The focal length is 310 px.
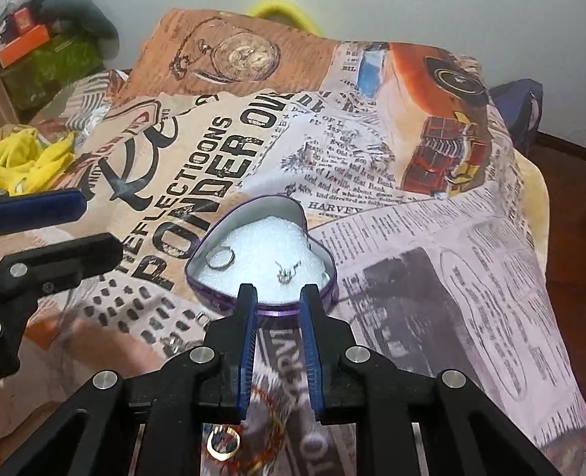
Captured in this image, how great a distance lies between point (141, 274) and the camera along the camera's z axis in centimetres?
23.5

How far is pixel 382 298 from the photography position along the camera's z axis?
21.7 cm

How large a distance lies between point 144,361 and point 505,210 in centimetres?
39.6

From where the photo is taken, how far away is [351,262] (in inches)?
9.42

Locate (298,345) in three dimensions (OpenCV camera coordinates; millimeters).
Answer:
(4, 70, 199)

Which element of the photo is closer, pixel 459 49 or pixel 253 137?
pixel 253 137

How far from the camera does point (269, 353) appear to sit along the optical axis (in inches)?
7.68

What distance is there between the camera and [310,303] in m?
0.107

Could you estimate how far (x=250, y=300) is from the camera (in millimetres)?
110

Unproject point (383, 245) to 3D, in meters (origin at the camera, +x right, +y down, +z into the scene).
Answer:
(0.072, 0.007, 0.246)

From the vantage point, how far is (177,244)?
0.840ft

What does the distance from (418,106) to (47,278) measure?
553mm

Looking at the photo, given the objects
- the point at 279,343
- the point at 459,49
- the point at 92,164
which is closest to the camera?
the point at 279,343

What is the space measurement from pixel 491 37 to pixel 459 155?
46.37 inches

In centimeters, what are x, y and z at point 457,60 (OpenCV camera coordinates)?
(37.2, -38.2, 54.5)

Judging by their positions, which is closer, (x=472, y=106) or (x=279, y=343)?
(x=279, y=343)

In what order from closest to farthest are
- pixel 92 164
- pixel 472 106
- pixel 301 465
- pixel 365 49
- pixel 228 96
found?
1. pixel 301 465
2. pixel 92 164
3. pixel 228 96
4. pixel 472 106
5. pixel 365 49

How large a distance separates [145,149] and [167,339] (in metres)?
0.220

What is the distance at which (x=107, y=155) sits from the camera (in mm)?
303

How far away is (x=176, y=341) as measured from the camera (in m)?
0.205

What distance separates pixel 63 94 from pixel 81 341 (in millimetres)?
1168

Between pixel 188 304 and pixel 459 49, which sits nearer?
pixel 188 304

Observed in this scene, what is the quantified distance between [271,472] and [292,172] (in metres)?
0.244
